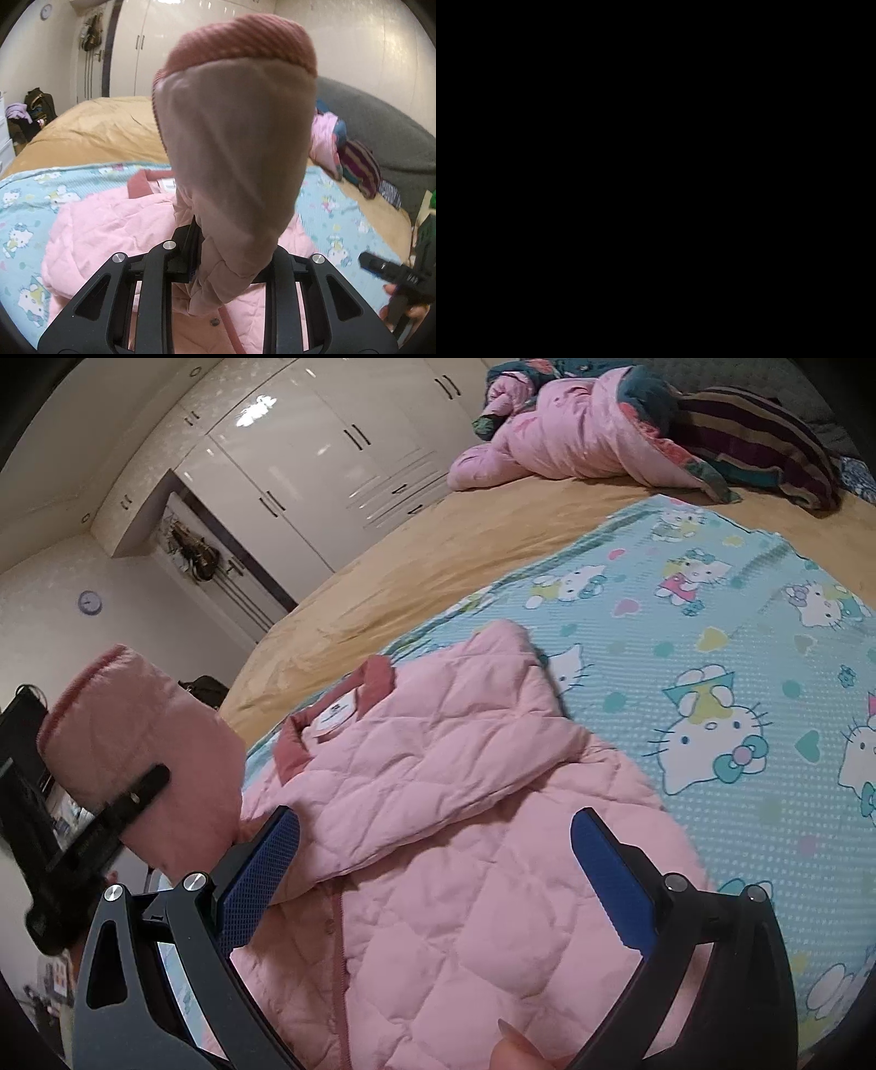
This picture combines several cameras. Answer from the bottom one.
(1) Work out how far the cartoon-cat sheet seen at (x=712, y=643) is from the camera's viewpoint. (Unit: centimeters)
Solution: It's 22.5 cm away.
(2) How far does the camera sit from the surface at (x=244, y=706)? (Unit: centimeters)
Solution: Close to 95.4 cm.
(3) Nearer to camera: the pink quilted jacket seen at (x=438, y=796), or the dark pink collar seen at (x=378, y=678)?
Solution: The pink quilted jacket is the nearer one.
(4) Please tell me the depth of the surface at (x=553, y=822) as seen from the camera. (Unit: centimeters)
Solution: Maybe 19.8 cm.
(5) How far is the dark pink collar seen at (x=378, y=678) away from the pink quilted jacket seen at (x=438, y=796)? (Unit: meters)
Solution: About 0.241 m apart.
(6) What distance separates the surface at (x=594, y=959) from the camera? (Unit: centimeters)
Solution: Its depth is about 12.7 cm.
